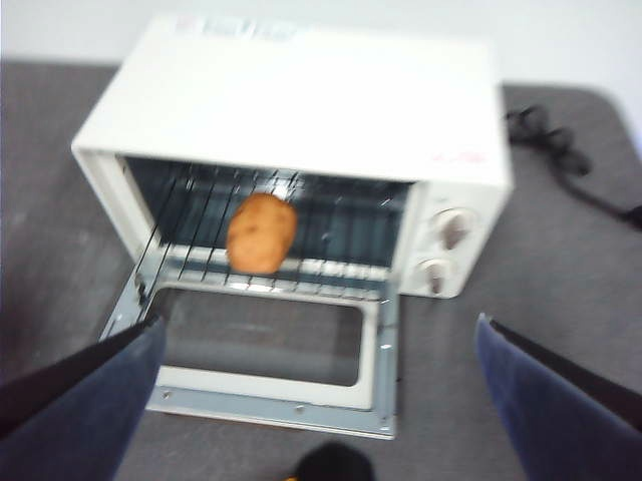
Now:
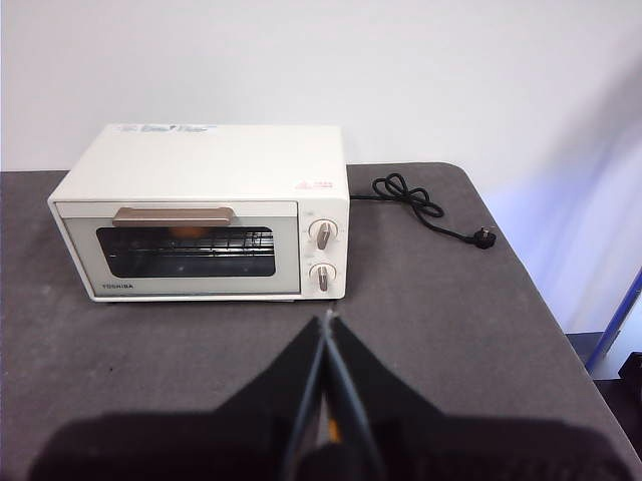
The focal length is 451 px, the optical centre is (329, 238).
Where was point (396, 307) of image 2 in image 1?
[523, 311]
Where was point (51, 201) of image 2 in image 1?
[76, 149]
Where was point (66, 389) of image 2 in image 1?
hidden
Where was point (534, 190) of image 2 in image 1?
out of view
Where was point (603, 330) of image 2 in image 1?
out of view
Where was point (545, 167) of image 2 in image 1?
out of view
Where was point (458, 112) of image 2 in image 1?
[631, 22]
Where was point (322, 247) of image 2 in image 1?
[450, 247]
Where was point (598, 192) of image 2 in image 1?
out of view
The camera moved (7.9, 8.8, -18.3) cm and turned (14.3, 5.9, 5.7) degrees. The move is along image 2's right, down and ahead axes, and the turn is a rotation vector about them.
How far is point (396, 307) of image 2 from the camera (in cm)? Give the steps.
Same point in image 1: (523, 311)
Lens distortion: small
Without the rotation = (523, 311) rotated by (-14.3, -5.9, -5.7) degrees = (493, 410)
Disparity in y = 410 - 307 = 103 px
Pixels from centre = 410 - 238 = 172 px
Depth = (focal length · move down - pixels from centre · move ahead) / disparity = (451 · 8.8 - 172 · (-18.3)) / 103 = (3968.8 - (-3147.6)) / 103 = 7116.4 / 103 = 69.1 cm
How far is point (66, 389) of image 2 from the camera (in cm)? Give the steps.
Same point in image 1: hidden, so can't triangulate
Depth ≈ 55.9 cm
